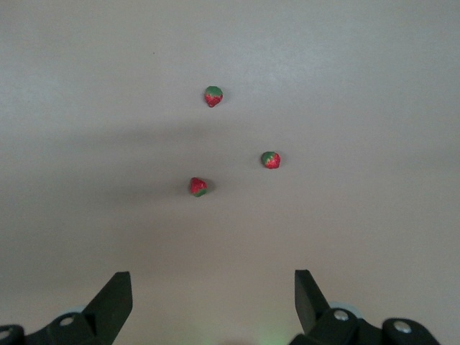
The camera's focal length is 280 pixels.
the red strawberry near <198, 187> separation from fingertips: 372 mm.
